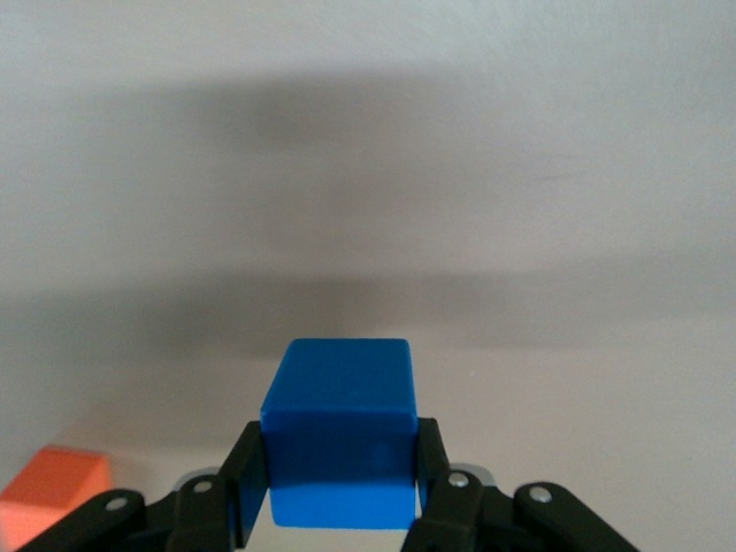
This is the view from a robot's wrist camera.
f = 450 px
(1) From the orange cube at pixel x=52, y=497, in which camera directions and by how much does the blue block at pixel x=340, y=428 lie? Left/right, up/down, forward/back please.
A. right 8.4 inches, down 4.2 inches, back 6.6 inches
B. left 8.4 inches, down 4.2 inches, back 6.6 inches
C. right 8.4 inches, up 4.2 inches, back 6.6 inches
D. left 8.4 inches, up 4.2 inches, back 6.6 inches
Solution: C
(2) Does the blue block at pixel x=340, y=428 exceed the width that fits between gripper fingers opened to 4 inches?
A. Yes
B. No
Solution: B
